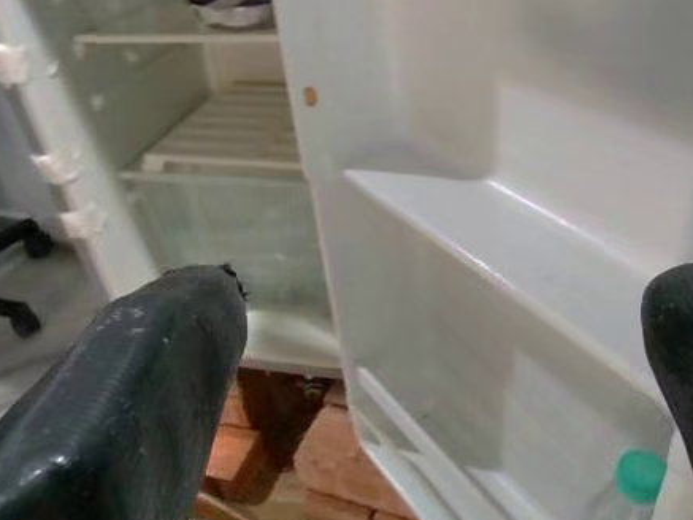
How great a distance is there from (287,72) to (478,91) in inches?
5.47

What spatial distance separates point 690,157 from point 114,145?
0.749 meters

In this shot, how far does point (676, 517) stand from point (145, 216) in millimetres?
778

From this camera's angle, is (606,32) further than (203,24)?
No

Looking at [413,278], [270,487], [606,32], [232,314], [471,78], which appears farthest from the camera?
[270,487]

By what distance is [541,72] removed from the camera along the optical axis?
0.345 m

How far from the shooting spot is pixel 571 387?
440 mm

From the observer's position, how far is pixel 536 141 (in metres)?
0.371

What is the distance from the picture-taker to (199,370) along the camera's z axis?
0.083m

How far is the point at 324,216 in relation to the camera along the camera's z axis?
1.718ft

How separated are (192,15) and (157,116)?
219mm

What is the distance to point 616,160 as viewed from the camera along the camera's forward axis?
1.054 ft

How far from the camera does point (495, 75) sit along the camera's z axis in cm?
37.8

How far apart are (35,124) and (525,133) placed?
596mm

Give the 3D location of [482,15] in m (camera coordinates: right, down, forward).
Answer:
(0.078, -0.140, 0.366)

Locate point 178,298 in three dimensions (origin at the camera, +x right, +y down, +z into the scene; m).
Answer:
(-0.020, 0.005, 0.082)

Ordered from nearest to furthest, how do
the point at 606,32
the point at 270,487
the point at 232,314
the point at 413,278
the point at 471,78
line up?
the point at 232,314
the point at 606,32
the point at 471,78
the point at 413,278
the point at 270,487

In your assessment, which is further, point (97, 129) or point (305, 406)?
point (305, 406)

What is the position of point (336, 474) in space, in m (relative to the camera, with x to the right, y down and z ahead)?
(-0.011, 0.264, 0.802)

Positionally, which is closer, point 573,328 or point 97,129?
point 573,328

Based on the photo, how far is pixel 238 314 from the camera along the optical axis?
10.2cm

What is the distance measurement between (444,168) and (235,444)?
670 millimetres

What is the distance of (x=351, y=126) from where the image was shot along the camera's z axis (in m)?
0.481
